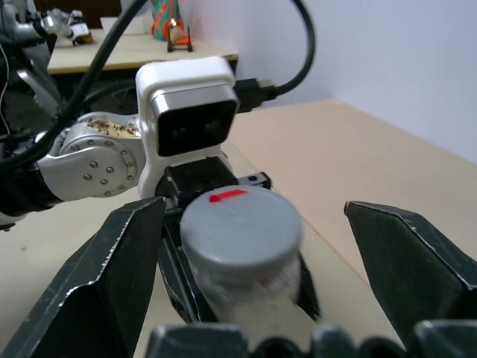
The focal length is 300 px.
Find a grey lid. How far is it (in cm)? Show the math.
Pixel: (246, 235)
Edge pixels: (180, 231), (301, 231)
Apparent size = 301 - 180 = 121 px
True size ≈ 4.3 cm
Depth = focal length * true size / apparent size = 300 * 4.3 / 121 = 10.7 cm
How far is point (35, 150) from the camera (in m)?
0.163
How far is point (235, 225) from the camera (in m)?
0.106
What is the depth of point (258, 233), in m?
0.103
